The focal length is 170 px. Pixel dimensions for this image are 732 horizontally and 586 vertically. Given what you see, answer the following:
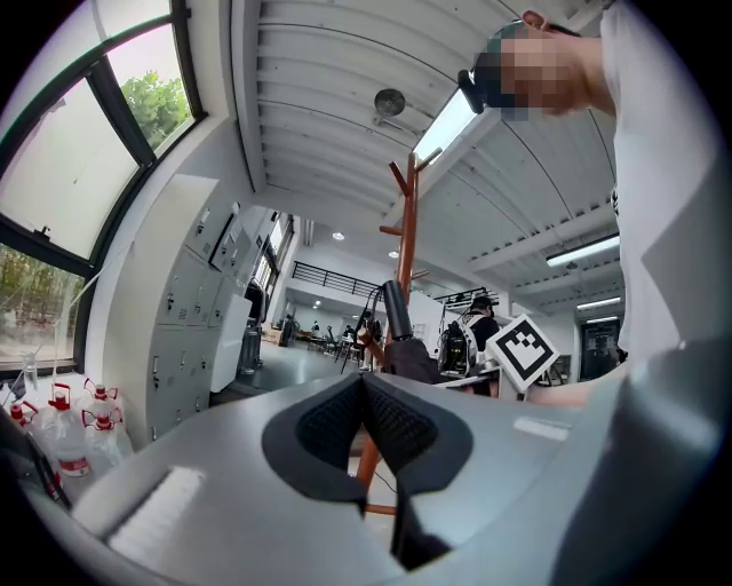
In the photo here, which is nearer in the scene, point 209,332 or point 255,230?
point 209,332

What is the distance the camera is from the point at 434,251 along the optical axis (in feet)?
9.307

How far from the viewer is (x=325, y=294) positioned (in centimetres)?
488.4

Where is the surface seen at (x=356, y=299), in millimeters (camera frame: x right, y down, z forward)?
(-238, 243, 5055)

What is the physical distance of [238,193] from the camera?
5.220 ft

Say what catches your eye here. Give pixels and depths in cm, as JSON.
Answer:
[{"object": "umbrella", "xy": [397, 321], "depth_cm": 24.3}]

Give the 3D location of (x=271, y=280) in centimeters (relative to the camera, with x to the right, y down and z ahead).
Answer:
(-264.0, -28.7, 457.6)

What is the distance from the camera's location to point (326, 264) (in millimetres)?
4949

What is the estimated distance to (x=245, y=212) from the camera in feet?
6.292

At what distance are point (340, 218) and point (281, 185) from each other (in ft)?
3.146

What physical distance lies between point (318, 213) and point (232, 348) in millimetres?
2022

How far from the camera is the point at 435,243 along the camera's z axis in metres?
2.807

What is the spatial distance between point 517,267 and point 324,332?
534.5 cm

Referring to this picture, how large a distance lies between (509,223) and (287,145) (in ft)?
9.601

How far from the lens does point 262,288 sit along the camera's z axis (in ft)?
10.299

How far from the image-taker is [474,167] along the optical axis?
1.339 m

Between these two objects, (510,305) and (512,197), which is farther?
(510,305)
